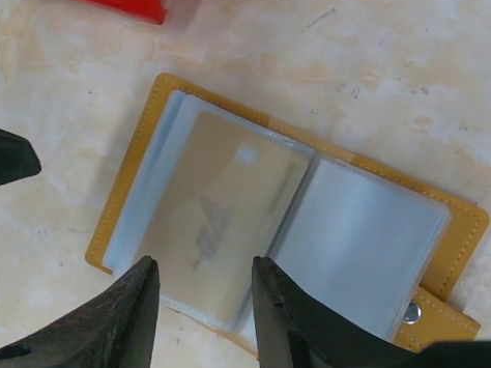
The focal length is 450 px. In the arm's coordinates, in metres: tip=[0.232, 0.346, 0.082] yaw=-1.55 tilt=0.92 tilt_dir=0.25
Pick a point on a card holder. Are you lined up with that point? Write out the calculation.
Card holder: pixel (359, 236)
Going straight down, the gripper lands at: (244, 250)
Offset right in the picture ≈ 0.050 m
Offset up in the picture ≈ 0.007 m
Picture right, in the arm's axes = (cos(yaw), sin(yaw)) = (cos(-1.55), sin(-1.55)) = (0.021, -1.000)
Picture up, in the arm's axes = (-sin(yaw), cos(yaw)) = (1.000, 0.021)
Move = offset right × picture right + offset up × picture up = 0.050 × (0.021, -1.000) + 0.007 × (1.000, 0.021) = (0.008, -0.050) m
Goal = tip + move = (0.232, 0.346) + (0.008, -0.050) = (0.240, 0.296) m
Length of the move = √(0.008² + (-0.050)²) = 0.051 m
Lined up (within 0.02 m)? 0.051 ≥ 0.02, so no
